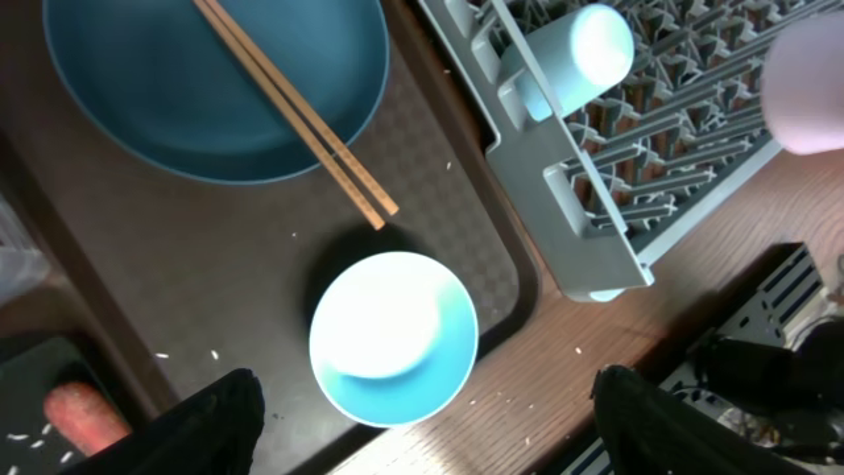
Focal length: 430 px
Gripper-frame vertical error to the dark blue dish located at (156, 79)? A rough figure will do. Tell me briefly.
I'd say 41 mm up.
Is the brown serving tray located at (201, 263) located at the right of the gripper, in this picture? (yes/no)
no
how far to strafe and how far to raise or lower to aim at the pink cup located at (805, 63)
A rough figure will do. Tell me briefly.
Slide 203 mm to the right and 56 mm up.
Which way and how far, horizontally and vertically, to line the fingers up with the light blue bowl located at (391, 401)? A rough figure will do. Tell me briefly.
Correction is 25 mm to the left and 178 mm down.
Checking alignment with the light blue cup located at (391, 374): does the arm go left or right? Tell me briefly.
left
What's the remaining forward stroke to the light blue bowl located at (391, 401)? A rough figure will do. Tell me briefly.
163 mm or so.
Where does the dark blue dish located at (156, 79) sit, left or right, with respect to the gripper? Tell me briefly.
My answer: left.
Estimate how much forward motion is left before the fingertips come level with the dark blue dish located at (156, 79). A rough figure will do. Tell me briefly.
246 mm along the approach axis.
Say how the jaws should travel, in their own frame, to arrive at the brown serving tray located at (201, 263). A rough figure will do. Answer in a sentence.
It's 159 mm to the left, 77 mm down and 194 mm forward in the gripper's frame.
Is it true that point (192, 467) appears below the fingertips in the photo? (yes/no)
Yes.
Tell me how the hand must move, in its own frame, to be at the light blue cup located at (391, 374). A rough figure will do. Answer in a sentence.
Go 26 mm to the left, 174 mm down and 188 mm forward.
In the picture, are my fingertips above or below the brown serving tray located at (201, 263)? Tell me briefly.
In the picture, the fingertips are below the brown serving tray located at (201, 263).
